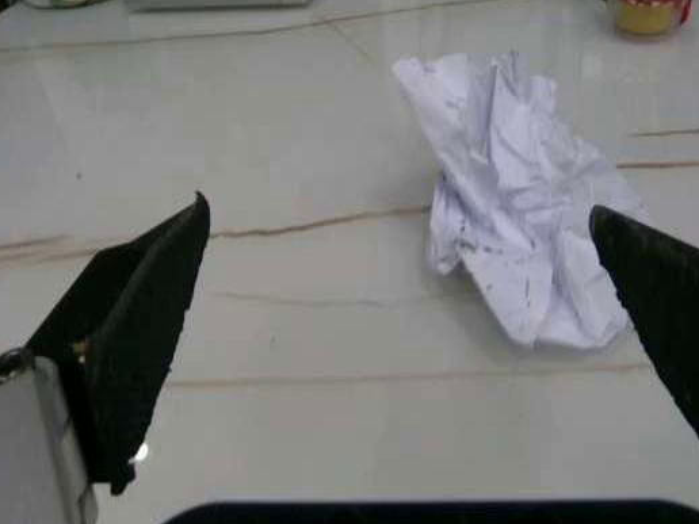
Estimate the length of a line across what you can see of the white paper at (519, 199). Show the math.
Physical span ≈ 12.9 cm
Edges: (431, 216), (624, 180)
Apparent span = √((624 - 431)² + (216 - 180)²) = 196 px
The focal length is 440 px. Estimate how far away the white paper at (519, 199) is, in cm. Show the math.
Distance = focal length · physical span / apparent span = 440 · 12.9 / 196 = 29.0 cm
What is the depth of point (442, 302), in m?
0.264
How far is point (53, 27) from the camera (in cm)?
69.4
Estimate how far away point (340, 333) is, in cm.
26.1
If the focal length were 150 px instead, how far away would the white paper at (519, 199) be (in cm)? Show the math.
Distance = focal length · physical span / apparent span = 150 · 12.9 / 196 = 9.9 cm
